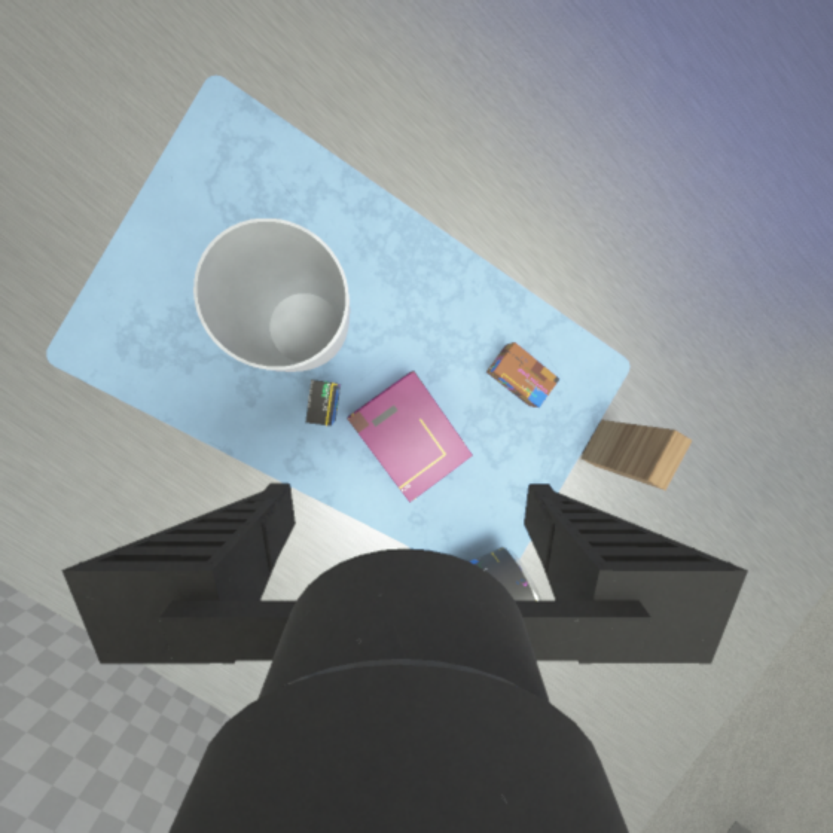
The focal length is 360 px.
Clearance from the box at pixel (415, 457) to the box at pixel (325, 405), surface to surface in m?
Roughly 0.010 meters.
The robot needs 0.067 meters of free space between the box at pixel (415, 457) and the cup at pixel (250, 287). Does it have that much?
No.
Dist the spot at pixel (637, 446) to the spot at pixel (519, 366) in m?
Roughly 0.118 meters.
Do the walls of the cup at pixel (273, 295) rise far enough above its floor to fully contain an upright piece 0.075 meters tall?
Yes.
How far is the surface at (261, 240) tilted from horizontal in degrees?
Roughly 89°.
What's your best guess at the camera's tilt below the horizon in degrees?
Roughly 80°.
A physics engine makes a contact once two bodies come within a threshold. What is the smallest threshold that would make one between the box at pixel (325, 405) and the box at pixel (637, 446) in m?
Roughly 0.244 meters.
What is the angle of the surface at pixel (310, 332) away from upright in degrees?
Roughly 90°.
